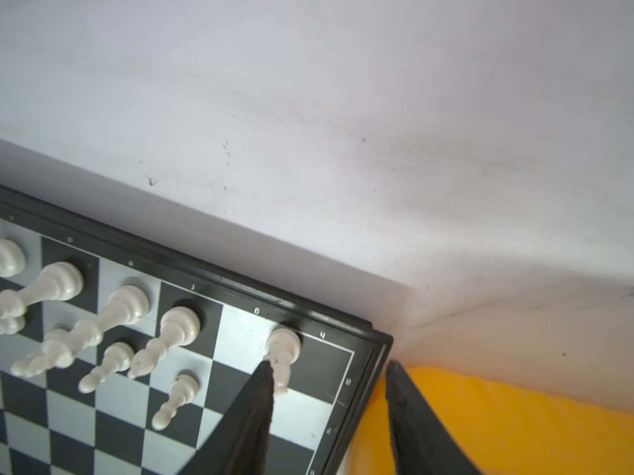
Do you think the spot at (405, 147) or the spot at (55, 166) is closer to the camera?
Answer: Of the spot at (405, 147) and the spot at (55, 166), the camera is closer to the spot at (405, 147).
Which of these is closer to the viewer: the spot at (510, 229) or the spot at (59, 249)?
Answer: In this photo, of the spot at (510, 229) and the spot at (59, 249), the one closer to the camera is the spot at (510, 229).
Looking at this photo, what's the depth of the spot at (114, 56), in millimetres?
Answer: Along the camera's viewing axis, the spot at (114, 56) is 134 millimetres out.
Need depth of the spot at (165, 61) from the camera. Use millimetres.
Answer: The depth of the spot at (165, 61) is 130 millimetres.
How far into the scene is the spot at (14, 371), counting from the camera, in millimetres?
Answer: The camera is separated from the spot at (14, 371) by 147 millimetres.
Estimate the distance that separates the spot at (14, 371) and the spot at (55, 166). Use millimetres.
Answer: Between the spot at (14, 371) and the spot at (55, 166), the distance is 105 millimetres.
Please compute the straight-line distance between the spot at (114, 56) and the spot at (510, 229). Use millimetres.
Answer: The distance separating the spot at (114, 56) and the spot at (510, 229) is roughly 212 millimetres.
